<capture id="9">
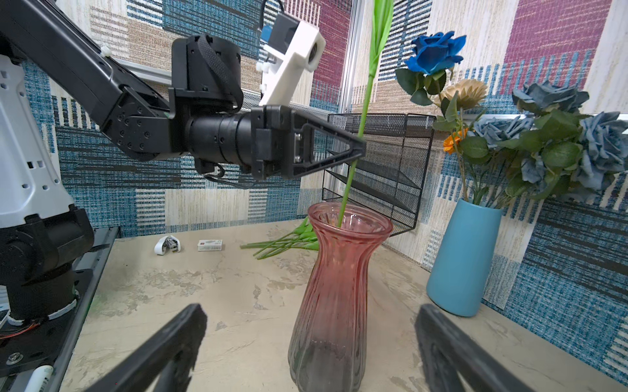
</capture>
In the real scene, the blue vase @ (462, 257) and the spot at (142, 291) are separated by 24.0 in, point to point.
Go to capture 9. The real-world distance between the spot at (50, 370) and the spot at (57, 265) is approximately 4.7 in.
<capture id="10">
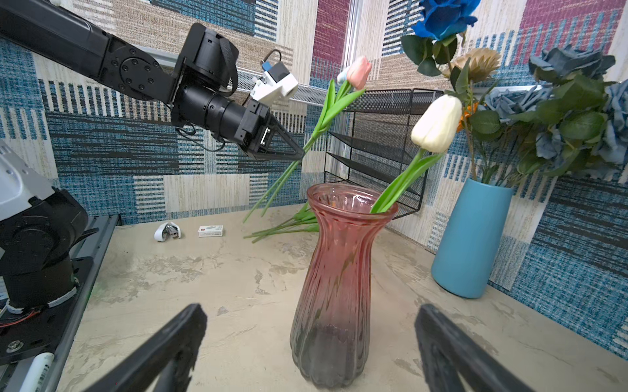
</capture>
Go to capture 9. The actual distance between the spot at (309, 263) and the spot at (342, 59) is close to 29.3 in.
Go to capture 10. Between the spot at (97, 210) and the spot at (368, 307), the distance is 28.8 in.
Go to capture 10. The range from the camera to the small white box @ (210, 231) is 22.3 in.
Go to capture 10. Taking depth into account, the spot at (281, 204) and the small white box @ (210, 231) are 13.9 in apart.
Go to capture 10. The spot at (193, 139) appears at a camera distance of 26.2 in.
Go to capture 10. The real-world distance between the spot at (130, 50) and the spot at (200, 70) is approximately 3.1 in.
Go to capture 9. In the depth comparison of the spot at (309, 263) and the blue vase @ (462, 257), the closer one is the blue vase @ (462, 257).
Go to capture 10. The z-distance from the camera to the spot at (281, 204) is 34.9 in.
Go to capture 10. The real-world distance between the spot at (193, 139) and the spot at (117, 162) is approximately 7.6 in.
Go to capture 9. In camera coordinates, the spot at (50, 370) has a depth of 10.3 in.
